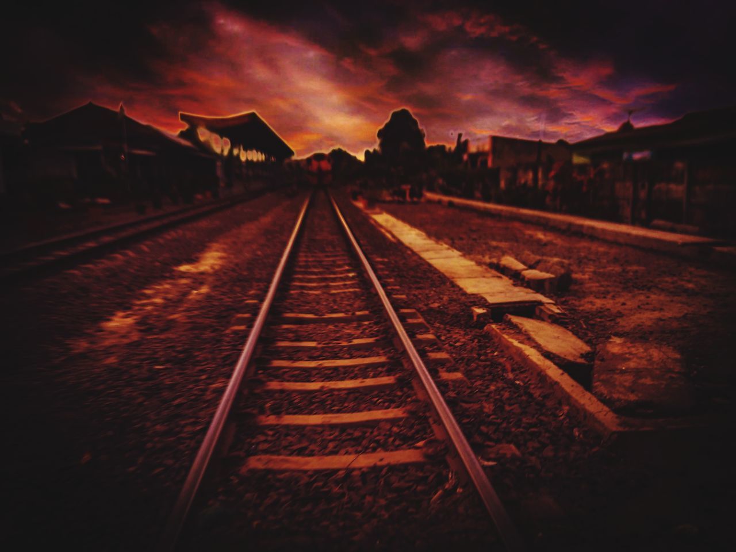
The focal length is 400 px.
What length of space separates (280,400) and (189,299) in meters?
2.92

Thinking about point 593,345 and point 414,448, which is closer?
point 414,448

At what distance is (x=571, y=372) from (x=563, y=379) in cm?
35

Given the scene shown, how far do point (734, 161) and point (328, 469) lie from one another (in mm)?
10743

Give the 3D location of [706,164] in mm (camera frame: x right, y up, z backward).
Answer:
(7688, 2541, -9062)

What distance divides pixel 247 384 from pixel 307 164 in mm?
54349

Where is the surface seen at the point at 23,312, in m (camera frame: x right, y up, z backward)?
(-3.83, -0.41, -4.43)

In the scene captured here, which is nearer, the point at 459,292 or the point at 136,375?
the point at 136,375

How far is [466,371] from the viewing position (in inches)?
124

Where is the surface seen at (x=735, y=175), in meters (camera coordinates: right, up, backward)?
(7.82, 2.14, -8.50)

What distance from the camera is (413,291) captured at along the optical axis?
17.6 ft

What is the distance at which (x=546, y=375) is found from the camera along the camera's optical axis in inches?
114

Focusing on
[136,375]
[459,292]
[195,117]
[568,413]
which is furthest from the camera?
[195,117]

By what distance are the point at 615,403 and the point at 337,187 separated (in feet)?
150

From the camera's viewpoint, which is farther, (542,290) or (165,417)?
(542,290)

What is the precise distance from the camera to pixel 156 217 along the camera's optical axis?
13.2 metres

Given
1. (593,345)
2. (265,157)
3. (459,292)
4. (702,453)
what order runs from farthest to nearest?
(265,157) → (459,292) → (593,345) → (702,453)

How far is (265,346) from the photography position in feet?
11.6

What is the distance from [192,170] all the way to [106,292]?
3701cm

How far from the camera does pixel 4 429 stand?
2352 mm

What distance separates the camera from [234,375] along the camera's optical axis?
278 centimetres

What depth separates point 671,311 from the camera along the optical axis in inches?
183

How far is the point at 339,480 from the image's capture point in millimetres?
1980
